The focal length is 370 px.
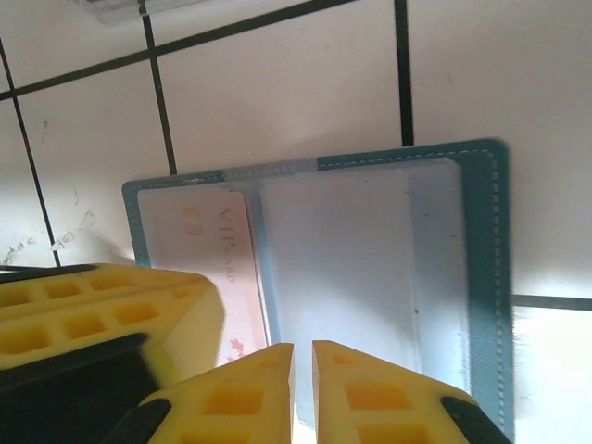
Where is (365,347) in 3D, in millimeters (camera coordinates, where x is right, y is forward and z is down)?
(27, 140, 48)

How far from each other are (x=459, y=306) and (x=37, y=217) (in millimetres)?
225

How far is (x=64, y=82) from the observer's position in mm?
176

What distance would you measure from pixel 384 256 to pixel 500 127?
54mm

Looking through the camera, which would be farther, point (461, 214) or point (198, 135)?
point (198, 135)

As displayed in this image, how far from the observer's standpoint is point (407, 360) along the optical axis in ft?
0.439

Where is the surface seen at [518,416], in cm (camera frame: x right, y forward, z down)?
(7.6, 12.4, 6.7)

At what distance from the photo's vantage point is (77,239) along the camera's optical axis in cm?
19.9

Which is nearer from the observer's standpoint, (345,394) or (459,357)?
(345,394)

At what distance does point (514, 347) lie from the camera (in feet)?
0.391

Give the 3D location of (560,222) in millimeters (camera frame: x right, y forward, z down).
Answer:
(77, 106, 0)

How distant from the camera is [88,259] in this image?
0.199 metres

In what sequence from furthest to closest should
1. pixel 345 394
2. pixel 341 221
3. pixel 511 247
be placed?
pixel 341 221, pixel 511 247, pixel 345 394

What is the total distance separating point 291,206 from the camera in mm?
140

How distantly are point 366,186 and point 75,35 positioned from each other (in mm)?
149

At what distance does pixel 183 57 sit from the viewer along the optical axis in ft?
0.477

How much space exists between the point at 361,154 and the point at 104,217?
13.7 cm

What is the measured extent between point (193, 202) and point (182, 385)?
0.096 meters

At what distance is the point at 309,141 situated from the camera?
132 mm

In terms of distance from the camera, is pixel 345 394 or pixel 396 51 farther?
pixel 396 51

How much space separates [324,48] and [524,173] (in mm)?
74

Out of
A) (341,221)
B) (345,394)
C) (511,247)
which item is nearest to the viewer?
(345,394)

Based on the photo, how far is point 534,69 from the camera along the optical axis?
3.96 inches
